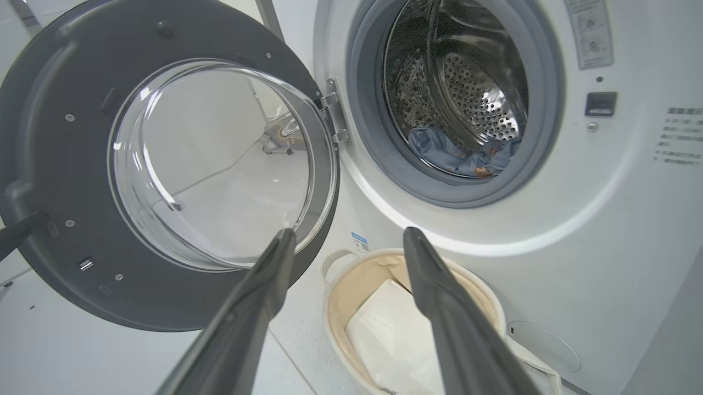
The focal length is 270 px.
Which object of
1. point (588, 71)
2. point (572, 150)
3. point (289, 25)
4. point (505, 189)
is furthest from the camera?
point (289, 25)

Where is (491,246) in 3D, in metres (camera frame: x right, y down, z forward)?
(0.221, 0.079, 0.418)

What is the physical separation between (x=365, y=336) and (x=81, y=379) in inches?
33.55

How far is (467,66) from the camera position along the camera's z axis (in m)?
0.637

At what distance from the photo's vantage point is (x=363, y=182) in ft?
1.942

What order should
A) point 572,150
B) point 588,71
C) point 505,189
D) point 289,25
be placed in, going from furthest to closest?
1. point 289,25
2. point 505,189
3. point 572,150
4. point 588,71

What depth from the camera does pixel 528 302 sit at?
401mm

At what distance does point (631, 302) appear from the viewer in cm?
28.6

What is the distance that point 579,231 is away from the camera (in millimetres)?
294

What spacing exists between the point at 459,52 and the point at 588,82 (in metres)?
0.453

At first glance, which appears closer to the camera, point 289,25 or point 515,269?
point 515,269

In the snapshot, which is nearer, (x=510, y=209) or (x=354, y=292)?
(x=510, y=209)

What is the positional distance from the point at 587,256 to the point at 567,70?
0.207 m

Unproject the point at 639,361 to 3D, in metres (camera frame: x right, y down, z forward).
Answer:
(0.361, 0.206, 0.310)

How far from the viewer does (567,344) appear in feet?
1.255

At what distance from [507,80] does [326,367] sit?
74.8cm

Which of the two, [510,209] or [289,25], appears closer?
[510,209]

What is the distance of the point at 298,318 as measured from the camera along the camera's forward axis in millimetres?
729

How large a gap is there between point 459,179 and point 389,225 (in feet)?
0.582

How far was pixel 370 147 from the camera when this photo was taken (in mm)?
528

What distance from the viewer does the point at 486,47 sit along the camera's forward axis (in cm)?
58.4

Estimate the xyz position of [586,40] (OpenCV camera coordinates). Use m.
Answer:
(0.207, -0.137, 0.226)

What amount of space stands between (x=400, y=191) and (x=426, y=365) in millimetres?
317
